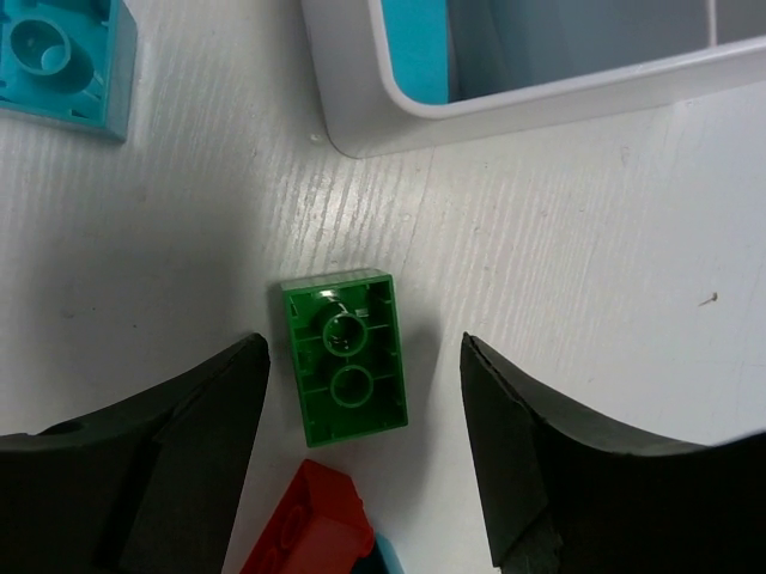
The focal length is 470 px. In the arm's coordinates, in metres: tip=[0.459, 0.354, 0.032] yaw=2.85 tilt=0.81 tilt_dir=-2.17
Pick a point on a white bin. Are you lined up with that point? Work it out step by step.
White bin: at (674, 50)
Where the gripper would land if it went straight down: (363, 346)
Gap right in the picture ≈ 0.031 m
Gap up in the picture ≈ 0.066 m
Picture right, in the arm's axes = (cos(yaw), sin(yaw)) = (cos(2.85), sin(2.85)) = (-0.958, 0.287)
Picture up, in the arm's axes = (-sin(yaw), cos(yaw)) = (-0.287, -0.958)
Move = gap right * picture right + gap up * picture up = 0.031 * (-0.958, 0.287) + 0.066 * (-0.287, -0.958) = (-0.049, -0.054) m
New position = tip + move = (0.459, 0.354) + (-0.049, -0.054) = (0.410, 0.300) m
Distance to move = sqrt((-0.049)^2 + (-0.054)^2) = 0.073 m
Lined up (within 0.02 m)? 0.073 >= 0.02, so no
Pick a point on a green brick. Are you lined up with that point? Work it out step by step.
Green brick: at (341, 313)
Where the gripper would land if it went straight down: (363, 346)
Gap right in the picture ≈ -0.010 m
Gap up in the picture ≈ 0.013 m
Picture right, in the arm's axes = (cos(yaw), sin(yaw)) = (cos(2.85), sin(2.85)) = (-0.958, 0.287)
Picture up, in the arm's axes = (-sin(yaw), cos(yaw)) = (-0.287, -0.958)
Move = gap right * picture right + gap up * picture up = -0.010 * (-0.958, 0.287) + 0.013 * (-0.287, -0.958) = (0.006, -0.015) m
New position = tip + move = (0.459, 0.354) + (0.006, -0.015) = (0.465, 0.339) m
Distance to move = sqrt(0.006^2 + (-0.015)^2) = 0.016 m
Lined up (within 0.02 m)? 0.016 < 0.02, so yes
